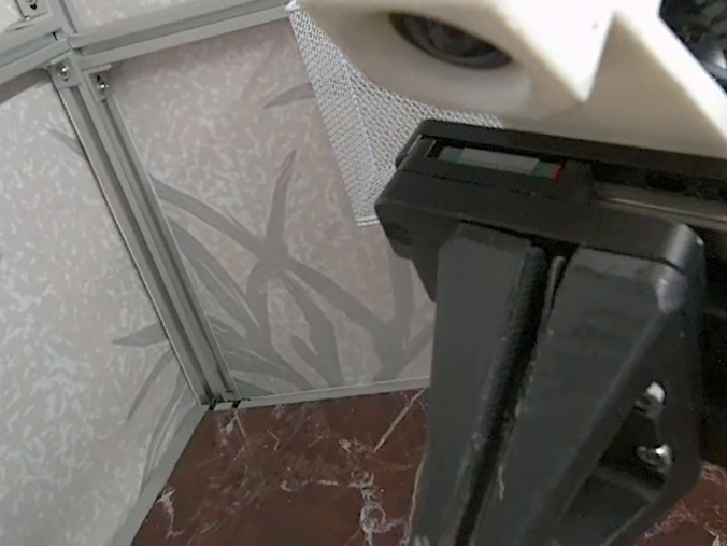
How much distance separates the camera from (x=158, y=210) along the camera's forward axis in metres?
0.778

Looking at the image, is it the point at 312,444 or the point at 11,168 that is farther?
the point at 312,444

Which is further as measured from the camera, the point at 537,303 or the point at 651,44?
the point at 537,303

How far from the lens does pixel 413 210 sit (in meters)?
0.159

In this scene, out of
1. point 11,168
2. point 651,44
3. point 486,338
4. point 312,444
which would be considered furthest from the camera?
point 312,444

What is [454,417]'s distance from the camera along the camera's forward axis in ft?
0.444

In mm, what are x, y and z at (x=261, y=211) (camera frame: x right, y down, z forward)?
(-100, -62, 758)

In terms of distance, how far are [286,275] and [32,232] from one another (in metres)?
0.244

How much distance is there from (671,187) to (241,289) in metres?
0.699

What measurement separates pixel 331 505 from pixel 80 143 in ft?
1.311

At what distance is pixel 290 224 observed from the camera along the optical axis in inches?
29.88

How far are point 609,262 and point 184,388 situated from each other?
760 millimetres

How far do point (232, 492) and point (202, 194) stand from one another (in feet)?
0.901

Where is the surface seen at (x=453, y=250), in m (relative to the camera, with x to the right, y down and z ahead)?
(0.019, -0.005, 0.147)

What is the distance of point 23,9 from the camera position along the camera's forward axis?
2.192ft

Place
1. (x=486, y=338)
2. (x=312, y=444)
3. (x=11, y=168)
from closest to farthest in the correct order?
(x=486, y=338) → (x=11, y=168) → (x=312, y=444)

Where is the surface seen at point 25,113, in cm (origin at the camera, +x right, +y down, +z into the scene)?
(-29.6, -13.5, 66.7)

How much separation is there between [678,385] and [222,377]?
77.2 cm

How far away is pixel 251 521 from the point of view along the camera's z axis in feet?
2.134

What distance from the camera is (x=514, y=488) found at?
0.410ft

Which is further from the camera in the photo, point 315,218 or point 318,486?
point 315,218

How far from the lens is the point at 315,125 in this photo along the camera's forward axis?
0.698 meters

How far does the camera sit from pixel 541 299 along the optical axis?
5.51 inches
